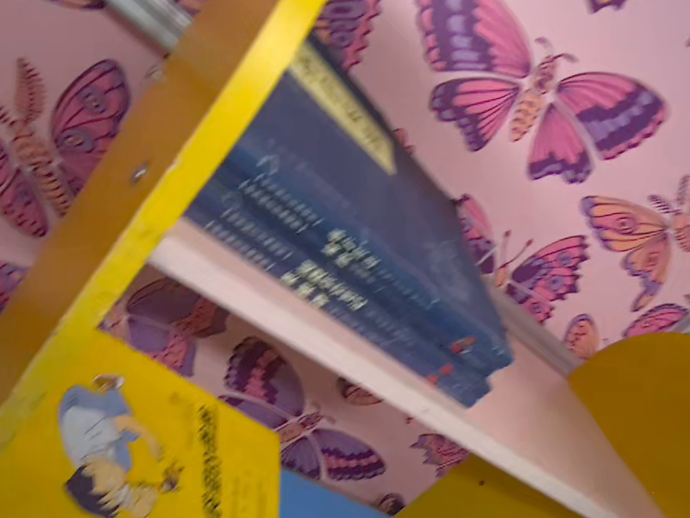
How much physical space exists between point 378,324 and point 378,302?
0.010 metres

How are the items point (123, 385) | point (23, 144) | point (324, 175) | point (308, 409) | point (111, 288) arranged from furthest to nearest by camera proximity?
point (308, 409)
point (23, 144)
point (123, 385)
point (324, 175)
point (111, 288)

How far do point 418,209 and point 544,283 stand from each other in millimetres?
543

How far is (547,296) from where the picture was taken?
796mm

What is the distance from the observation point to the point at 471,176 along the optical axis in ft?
2.184

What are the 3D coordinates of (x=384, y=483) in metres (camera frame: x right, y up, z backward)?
(0.065, -0.374, -0.932)

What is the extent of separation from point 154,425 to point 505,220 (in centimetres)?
51.4

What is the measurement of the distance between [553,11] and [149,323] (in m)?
0.577

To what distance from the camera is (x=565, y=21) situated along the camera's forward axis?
59.7 centimetres

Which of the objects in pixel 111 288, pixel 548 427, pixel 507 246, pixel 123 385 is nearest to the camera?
pixel 111 288

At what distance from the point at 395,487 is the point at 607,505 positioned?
0.644 metres

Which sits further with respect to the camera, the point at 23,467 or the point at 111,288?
the point at 23,467

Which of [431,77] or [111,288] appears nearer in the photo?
[111,288]

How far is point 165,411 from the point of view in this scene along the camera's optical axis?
1.219ft

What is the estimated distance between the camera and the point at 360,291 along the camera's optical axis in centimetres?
23.1

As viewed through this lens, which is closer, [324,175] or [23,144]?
[324,175]

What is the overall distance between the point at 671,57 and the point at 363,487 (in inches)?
29.39

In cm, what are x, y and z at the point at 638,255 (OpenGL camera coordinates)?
(42.1, 0.3, -79.0)

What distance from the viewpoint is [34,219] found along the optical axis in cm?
55.7

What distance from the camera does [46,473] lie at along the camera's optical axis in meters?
0.286

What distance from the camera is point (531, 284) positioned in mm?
775

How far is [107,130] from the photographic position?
0.532 metres

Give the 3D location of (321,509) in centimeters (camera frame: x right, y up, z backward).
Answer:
(-2.8, -25.7, -56.8)
